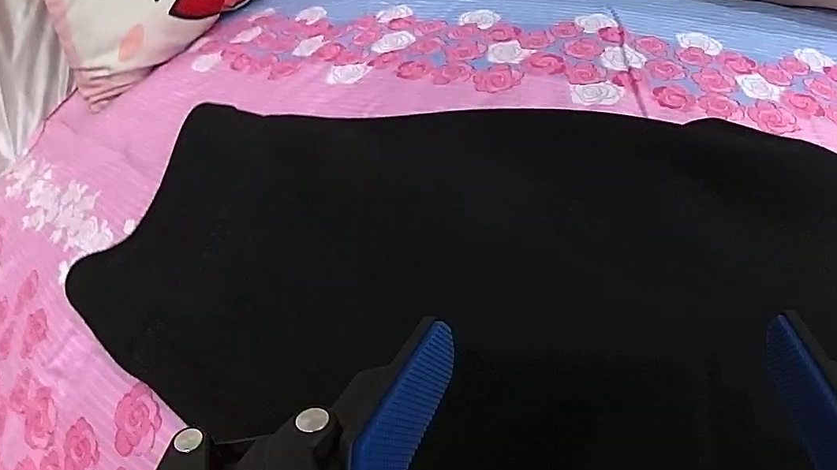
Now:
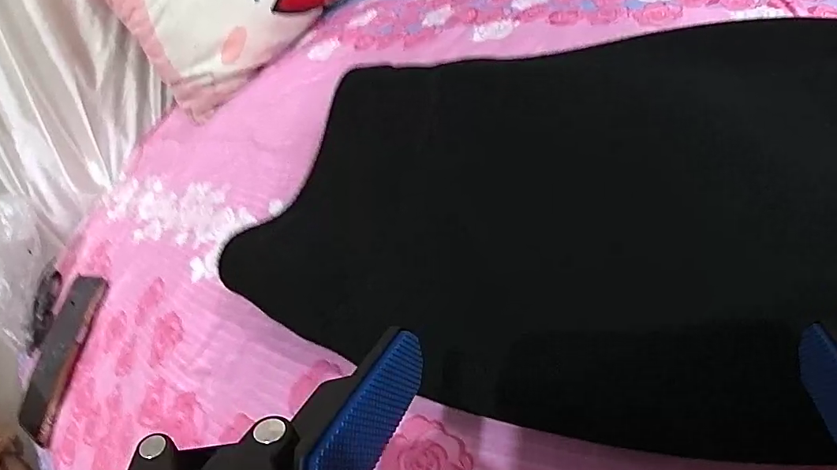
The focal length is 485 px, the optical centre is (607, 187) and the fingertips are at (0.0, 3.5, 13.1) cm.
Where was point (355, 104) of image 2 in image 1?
[197, 140]
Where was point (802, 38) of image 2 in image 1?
[603, 133]
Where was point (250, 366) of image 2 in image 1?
[91, 375]
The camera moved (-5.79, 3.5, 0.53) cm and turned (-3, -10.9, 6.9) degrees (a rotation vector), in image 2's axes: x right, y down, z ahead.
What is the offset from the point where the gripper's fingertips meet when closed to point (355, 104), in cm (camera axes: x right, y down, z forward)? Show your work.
In image 1: (197, 140)
Lens distortion: too large to triangulate
Depth by eye ≈ 23.6 cm
Right of the camera ≈ -13.7 cm
Down from the camera ≈ -4.5 cm
Offset = (right, down, depth) − fingertips = (-13.7, -4.5, 23.6) − (0.0, 3.5, 13.1) = (-13.7, -8.0, 10.5) cm
Is that point where the fingertips would close? no
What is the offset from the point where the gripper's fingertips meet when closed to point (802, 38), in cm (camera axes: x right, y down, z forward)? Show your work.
In image 1: (603, 133)
Lens distortion: too large to triangulate
Depth by eye ≈ 22.3 cm
Right of the camera ≈ 9.9 cm
Down from the camera ≈ -7.6 cm
Offset = (right, down, depth) − fingertips = (9.9, -7.6, 22.3) − (0.0, 3.5, 13.1) = (9.9, -11.1, 9.2) cm
Is that point where the fingertips would close? no
